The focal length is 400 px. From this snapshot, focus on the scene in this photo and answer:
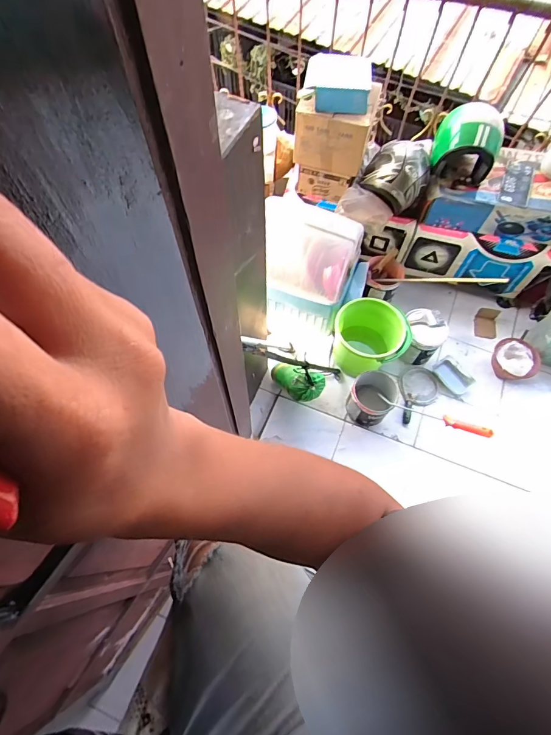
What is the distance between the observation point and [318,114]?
152.1 cm

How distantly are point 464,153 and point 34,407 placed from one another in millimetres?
1946

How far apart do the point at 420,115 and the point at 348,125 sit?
76.0 centimetres

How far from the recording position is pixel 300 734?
0.37 metres

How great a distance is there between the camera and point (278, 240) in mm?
1523

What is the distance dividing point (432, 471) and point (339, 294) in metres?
0.83

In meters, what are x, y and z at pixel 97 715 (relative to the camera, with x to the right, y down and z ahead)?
(-0.541, 1.052, 1.215)

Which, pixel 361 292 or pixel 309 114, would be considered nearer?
pixel 309 114

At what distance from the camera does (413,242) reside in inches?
69.35

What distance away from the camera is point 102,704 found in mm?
1265

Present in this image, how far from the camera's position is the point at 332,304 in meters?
1.65

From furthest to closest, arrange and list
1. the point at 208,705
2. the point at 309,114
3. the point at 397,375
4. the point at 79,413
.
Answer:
the point at 397,375, the point at 309,114, the point at 208,705, the point at 79,413

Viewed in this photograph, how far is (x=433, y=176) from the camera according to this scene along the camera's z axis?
1667 mm

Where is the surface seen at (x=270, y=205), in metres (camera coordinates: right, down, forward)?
(-0.020, -0.625, 1.547)

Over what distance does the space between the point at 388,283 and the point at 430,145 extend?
585 millimetres

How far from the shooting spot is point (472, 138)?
4.886 feet

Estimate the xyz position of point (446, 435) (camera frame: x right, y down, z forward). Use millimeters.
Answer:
(702, 278, 1645)

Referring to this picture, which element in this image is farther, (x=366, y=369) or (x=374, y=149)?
(x=374, y=149)

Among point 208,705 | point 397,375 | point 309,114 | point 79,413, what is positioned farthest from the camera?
point 397,375

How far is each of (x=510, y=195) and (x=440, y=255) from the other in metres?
0.34

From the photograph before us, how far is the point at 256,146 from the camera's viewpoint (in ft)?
2.66

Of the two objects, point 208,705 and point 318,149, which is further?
point 318,149

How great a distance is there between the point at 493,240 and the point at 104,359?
1.96 meters
